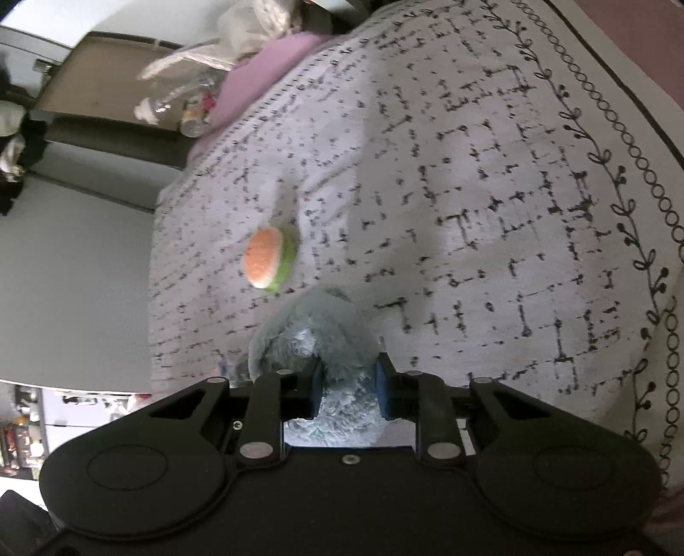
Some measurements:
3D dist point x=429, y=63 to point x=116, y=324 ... 150.5 cm
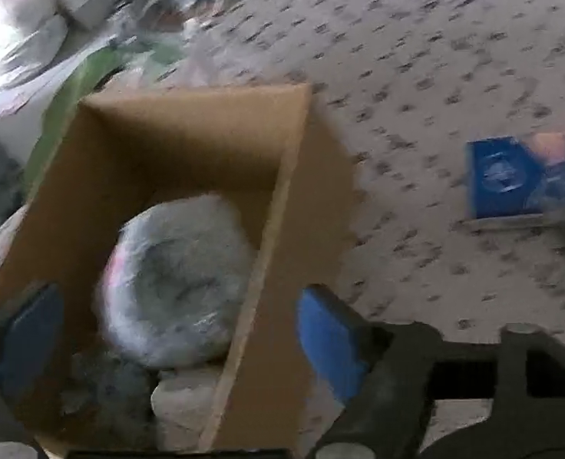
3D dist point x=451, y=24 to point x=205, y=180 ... 20.2 cm
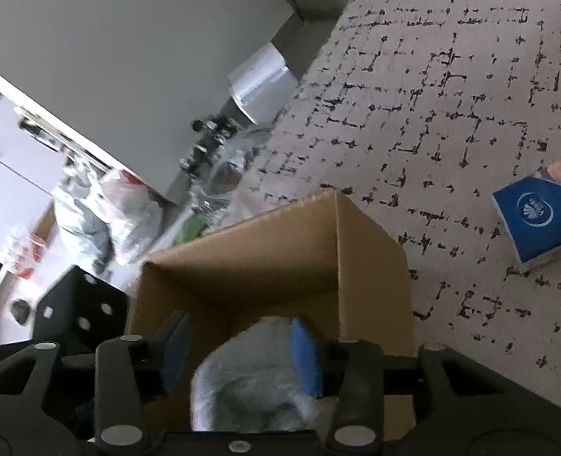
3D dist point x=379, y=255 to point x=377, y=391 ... 12.9 cm
